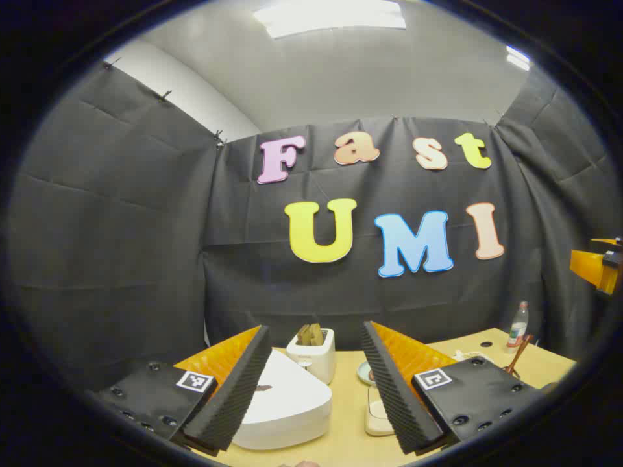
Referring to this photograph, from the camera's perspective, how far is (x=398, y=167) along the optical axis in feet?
3.177

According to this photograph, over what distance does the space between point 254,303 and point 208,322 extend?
37.1 cm

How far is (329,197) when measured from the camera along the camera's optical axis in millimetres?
1030

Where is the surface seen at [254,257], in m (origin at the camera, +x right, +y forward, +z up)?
(-0.300, 1.045, -0.144)

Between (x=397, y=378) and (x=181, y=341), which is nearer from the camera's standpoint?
(x=397, y=378)

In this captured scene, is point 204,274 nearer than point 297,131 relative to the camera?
Yes

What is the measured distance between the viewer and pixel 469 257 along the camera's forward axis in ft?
2.406

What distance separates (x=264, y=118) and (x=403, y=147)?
103.00 inches

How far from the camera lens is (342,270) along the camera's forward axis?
921mm

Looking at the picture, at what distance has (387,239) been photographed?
895 mm

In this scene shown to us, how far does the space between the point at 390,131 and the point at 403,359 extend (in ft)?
4.264

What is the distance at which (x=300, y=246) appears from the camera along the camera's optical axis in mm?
989

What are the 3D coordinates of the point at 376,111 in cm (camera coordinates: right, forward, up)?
(88.2, 226.9, 190.2)

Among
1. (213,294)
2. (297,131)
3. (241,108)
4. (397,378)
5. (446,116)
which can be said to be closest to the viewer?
(397,378)

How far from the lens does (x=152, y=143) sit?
2.543 feet

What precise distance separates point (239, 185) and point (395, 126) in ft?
3.493

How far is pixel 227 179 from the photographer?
1.251 meters
